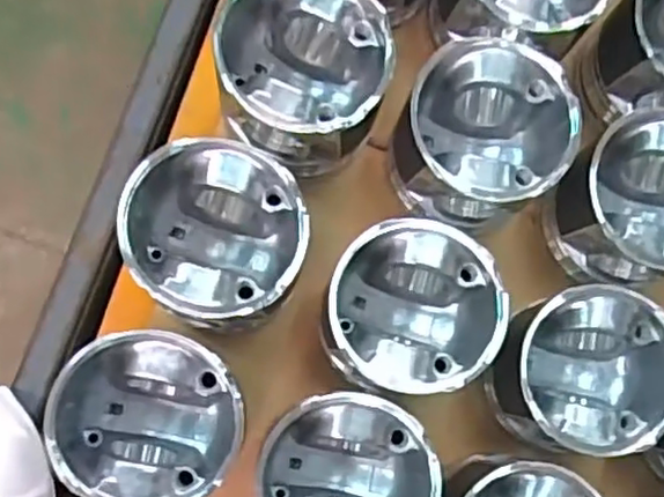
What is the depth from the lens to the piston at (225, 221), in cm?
42.9
